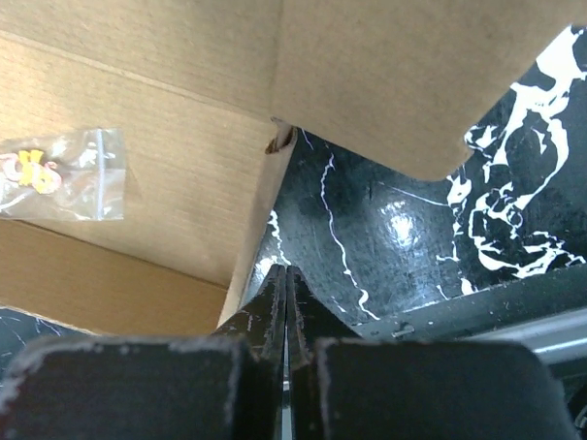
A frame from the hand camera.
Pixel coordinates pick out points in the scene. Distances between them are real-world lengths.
The estimated distance from point <360, 271> to point <40, 291> is 143 millimetres.
Measured from the camera, point <360, 271> is 184 millimetres away.
The distance from the camera to point <498, 240> is 171 millimetres.
Measured in 3D, the distance from point <10, 218> to point <337, 289> is 162 millimetres.
In camera coordinates, point <10, 218> has a depth of 181 millimetres.
In the comparison between point <519, 135> and point <337, 289>, the closer to the camera is point <519, 135>.
The z-distance from the camera to point <40, 291> is 160 millimetres.
From where the picture was taken, point <468, 239> is about 172 millimetres away.
